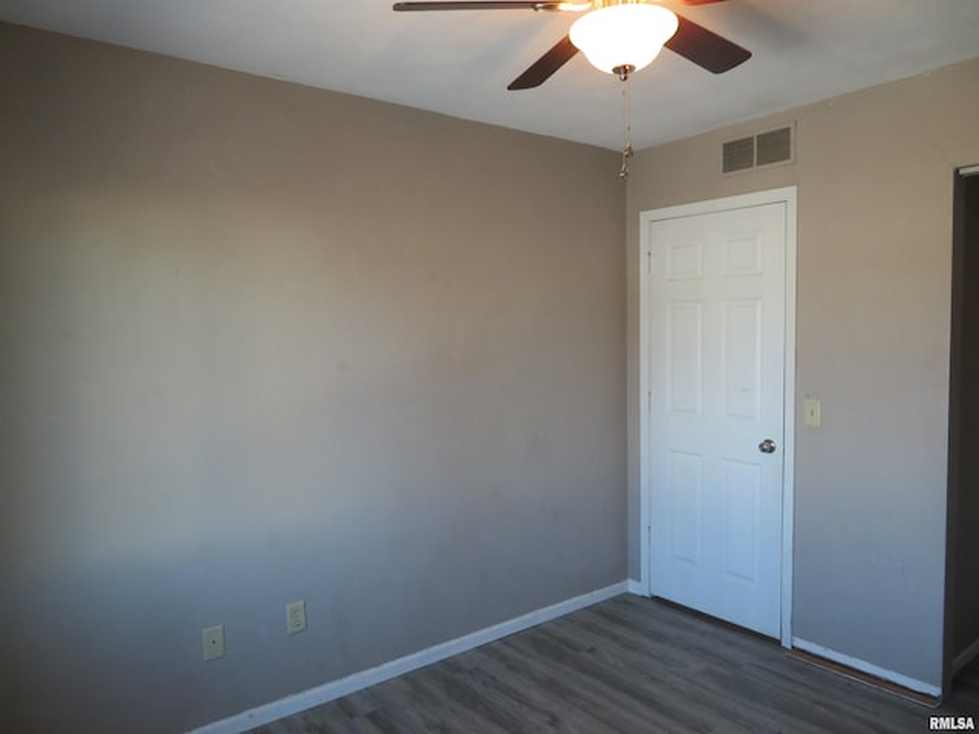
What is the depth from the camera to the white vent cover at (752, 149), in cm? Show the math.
Opposite edges: (721, 157), (792, 143)
Real span across the view ≈ 34.5 cm
Apparent span = √((792 − 721)² + (157 − 143)²) = 72 px
Focal length ≈ 670 px
Distance = focal length × real span ÷ apparent span = 670 × 34.5 ÷ 72 = 321.0 cm
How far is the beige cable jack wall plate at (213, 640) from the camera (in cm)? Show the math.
Opposite edges: (212, 625), (213, 659)
Real span across the view ≈ 12.9 cm
Apparent span = √((213 − 212)² + (659 − 625)²) = 34 px
Distance = focal length × real span ÷ apparent span = 670 × 12.9 ÷ 34 = 254.2 cm
